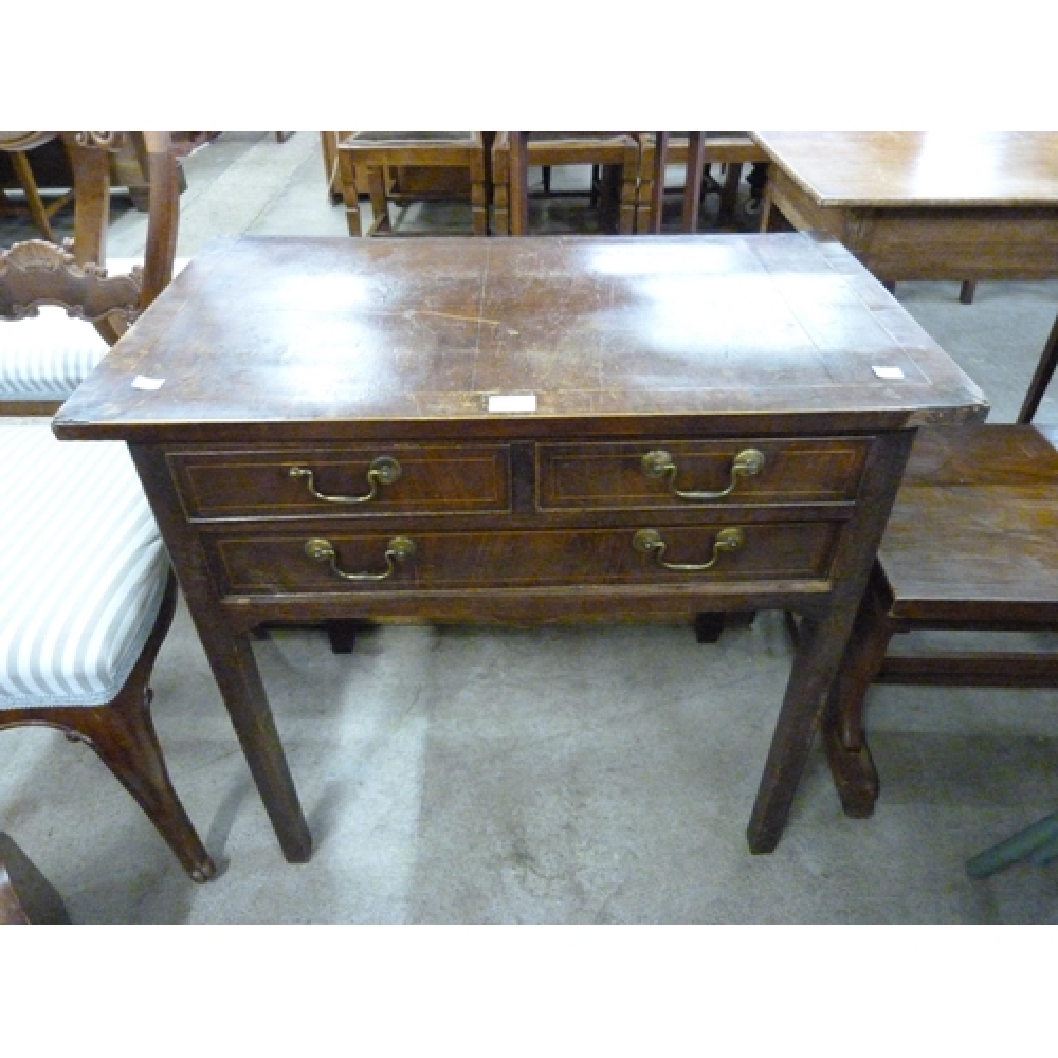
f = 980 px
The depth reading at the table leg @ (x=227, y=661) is 105.5 cm.
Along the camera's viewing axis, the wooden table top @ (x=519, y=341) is 97.8 cm out.
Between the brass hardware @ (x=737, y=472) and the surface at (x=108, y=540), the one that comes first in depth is the brass hardware @ (x=737, y=472).
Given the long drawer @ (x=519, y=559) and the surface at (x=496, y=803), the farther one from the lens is the surface at (x=496, y=803).
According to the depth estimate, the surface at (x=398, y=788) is 143.8 cm from the camera.
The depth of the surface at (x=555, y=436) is 88.9 cm.
